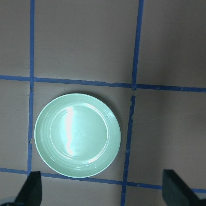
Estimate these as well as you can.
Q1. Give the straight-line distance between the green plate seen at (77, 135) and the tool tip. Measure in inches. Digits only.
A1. 12.7

